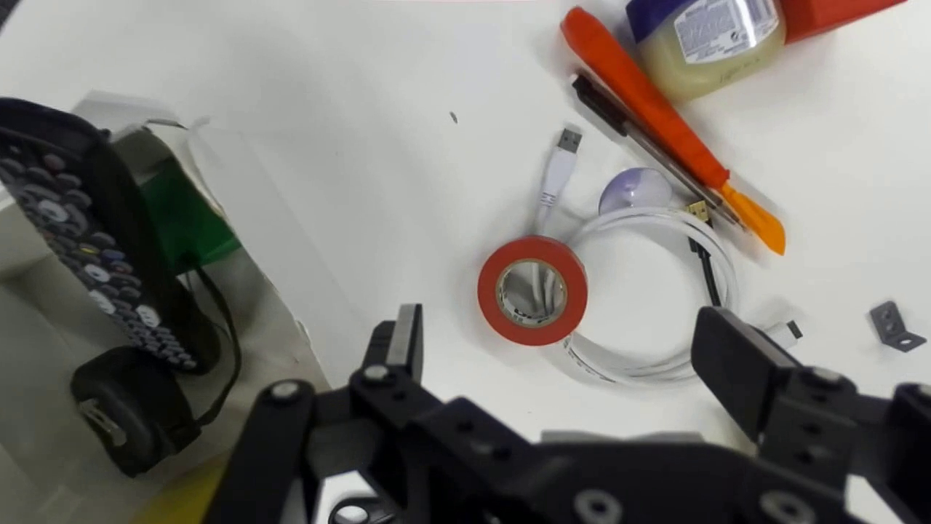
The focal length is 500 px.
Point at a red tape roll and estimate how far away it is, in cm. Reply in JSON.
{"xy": [532, 330], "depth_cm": 30.0}
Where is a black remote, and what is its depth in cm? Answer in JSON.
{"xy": [66, 177], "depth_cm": 18.1}
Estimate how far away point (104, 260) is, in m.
0.216
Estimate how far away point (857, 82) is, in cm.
30.3
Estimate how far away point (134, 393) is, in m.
0.279
